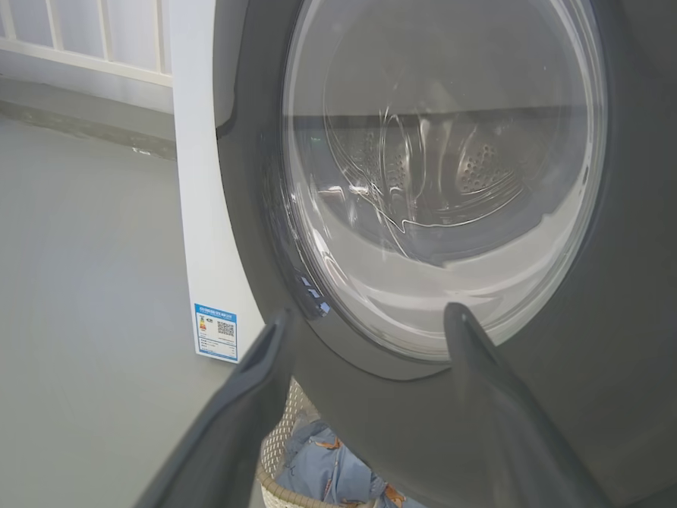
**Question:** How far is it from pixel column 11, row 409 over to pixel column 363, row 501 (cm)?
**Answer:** 49.1 cm

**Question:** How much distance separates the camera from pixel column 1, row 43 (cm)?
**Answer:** 133.7 cm

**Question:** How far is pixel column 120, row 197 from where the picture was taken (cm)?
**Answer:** 106.2 cm

